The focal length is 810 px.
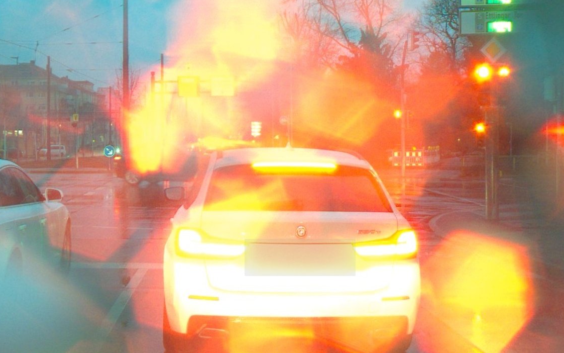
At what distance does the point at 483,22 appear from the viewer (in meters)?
17.1

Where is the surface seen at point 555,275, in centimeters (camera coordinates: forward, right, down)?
(1022, 336, 116)

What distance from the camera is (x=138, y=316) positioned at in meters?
5.19

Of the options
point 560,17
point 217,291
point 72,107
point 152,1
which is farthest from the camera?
point 152,1

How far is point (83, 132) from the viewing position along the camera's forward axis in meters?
48.7

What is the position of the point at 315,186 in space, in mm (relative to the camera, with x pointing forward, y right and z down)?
(5240, 214, 60)

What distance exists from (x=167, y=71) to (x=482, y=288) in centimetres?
6543

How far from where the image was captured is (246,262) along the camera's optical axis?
5192 mm

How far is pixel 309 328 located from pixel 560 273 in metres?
6.10

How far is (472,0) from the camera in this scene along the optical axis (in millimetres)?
17053

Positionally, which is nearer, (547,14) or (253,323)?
(253,323)

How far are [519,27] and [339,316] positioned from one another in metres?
13.2

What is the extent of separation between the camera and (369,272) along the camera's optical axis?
5.24 meters

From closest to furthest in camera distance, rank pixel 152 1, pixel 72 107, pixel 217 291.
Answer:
1. pixel 217 291
2. pixel 72 107
3. pixel 152 1

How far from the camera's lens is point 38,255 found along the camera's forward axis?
7.20 m

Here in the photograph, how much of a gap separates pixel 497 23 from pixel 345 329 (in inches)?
605

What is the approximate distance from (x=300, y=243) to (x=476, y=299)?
45.2 inches

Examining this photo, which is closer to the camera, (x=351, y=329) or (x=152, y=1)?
(x=351, y=329)

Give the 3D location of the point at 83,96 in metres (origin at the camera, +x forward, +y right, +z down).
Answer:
(48.57, -12.08, -4.58)

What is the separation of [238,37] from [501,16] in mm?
53393

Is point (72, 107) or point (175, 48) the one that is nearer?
point (72, 107)

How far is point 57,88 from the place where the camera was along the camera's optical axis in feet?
158

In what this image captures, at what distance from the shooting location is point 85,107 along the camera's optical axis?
44447mm
